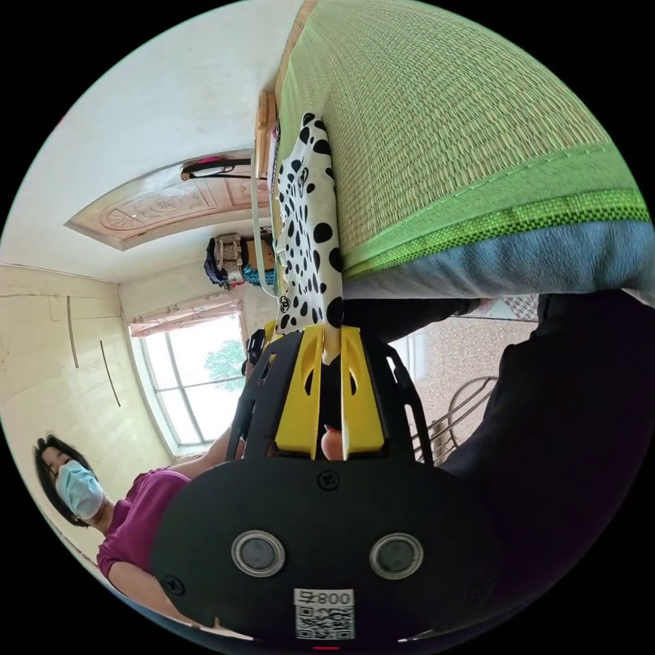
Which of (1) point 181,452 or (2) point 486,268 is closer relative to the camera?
(2) point 486,268

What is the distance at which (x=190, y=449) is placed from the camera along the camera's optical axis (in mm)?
2787

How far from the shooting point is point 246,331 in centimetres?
285.5

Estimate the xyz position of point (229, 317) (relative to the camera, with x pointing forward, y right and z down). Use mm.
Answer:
(2805, -1610, -257)

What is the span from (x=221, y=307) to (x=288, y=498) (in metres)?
3.10

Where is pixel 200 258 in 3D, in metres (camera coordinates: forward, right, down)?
(2.371, -1.967, -1.137)

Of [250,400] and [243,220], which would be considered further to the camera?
[243,220]

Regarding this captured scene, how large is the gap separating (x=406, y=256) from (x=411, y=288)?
66 millimetres

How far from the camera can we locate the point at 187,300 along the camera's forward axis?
2.44 m

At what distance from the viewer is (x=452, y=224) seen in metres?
0.08

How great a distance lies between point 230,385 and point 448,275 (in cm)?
361.3

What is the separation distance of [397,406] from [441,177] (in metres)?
0.12

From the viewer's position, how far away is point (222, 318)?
9.111ft

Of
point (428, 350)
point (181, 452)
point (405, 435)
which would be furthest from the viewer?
point (181, 452)

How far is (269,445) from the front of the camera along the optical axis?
0.06 metres

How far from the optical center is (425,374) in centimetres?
104.9

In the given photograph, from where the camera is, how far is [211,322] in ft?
9.02

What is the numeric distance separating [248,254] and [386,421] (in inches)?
97.00

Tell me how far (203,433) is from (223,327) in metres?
2.23

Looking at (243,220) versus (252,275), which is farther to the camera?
(252,275)

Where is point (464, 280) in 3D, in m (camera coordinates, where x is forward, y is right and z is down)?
(0.122, 0.103, -0.040)

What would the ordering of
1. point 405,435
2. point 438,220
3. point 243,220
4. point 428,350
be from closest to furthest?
point 405,435 → point 438,220 → point 428,350 → point 243,220

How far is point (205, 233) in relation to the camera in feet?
5.63
